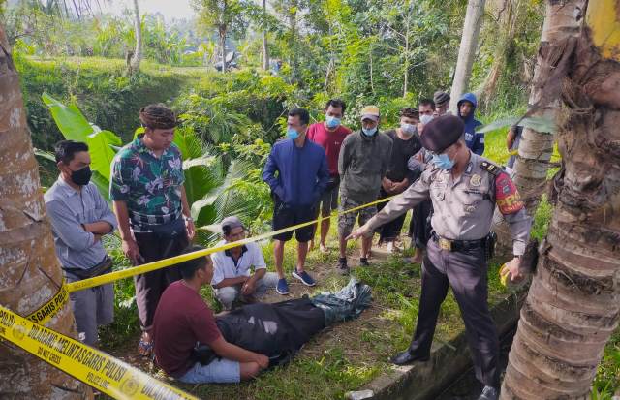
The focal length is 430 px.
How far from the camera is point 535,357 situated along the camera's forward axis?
66.1 inches

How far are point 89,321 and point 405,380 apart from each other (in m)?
2.24

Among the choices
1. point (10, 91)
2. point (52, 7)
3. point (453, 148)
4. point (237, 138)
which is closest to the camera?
point (10, 91)

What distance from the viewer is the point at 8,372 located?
4.76ft

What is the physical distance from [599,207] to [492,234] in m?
1.47

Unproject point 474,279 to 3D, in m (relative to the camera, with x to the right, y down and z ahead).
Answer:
(1.05, 0.51, 2.73)

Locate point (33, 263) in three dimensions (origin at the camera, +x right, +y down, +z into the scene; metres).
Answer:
(-0.93, 0.22, 1.44)

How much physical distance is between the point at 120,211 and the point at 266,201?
154 inches

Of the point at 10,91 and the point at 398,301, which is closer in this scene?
the point at 10,91

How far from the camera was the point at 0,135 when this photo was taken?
4.35ft

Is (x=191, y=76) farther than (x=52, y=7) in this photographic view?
Yes

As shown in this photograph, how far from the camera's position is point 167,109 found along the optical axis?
3.07m

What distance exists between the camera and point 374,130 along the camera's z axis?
4.22 metres

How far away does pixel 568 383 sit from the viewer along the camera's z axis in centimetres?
163

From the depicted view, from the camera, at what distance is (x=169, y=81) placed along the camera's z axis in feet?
48.5

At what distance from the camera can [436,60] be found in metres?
10.6

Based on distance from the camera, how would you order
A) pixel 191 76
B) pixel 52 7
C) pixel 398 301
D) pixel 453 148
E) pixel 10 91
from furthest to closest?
pixel 191 76 → pixel 398 301 → pixel 453 148 → pixel 52 7 → pixel 10 91

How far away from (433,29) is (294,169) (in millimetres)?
7630

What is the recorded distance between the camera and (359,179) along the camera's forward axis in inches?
170

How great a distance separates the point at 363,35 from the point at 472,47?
5.99 meters

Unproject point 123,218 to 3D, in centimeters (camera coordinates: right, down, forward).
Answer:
(-136, 13, 313)

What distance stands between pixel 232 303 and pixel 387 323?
140 cm
